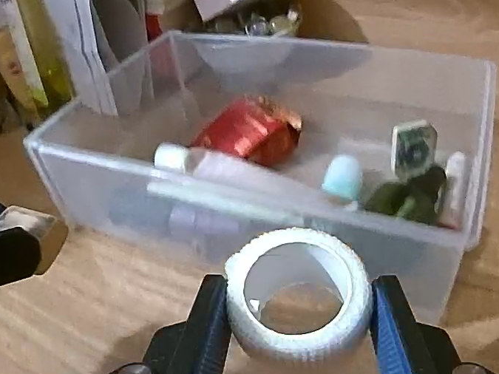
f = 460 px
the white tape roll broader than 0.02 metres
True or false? true
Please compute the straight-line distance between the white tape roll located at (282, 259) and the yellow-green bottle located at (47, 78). 0.389 metres
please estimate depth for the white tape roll 0.126 metres
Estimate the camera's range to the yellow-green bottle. 0.402 metres
